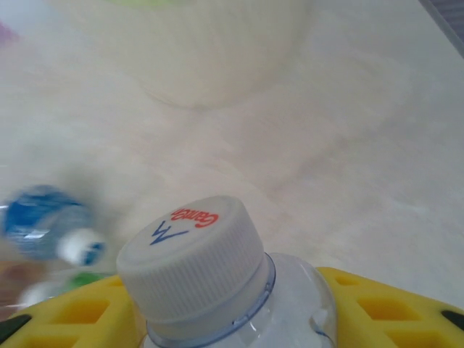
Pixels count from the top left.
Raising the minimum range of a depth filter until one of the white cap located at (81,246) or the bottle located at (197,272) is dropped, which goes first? the bottle
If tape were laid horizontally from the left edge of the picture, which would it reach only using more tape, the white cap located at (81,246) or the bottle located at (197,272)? the bottle
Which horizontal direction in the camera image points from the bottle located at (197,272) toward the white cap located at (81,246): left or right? left
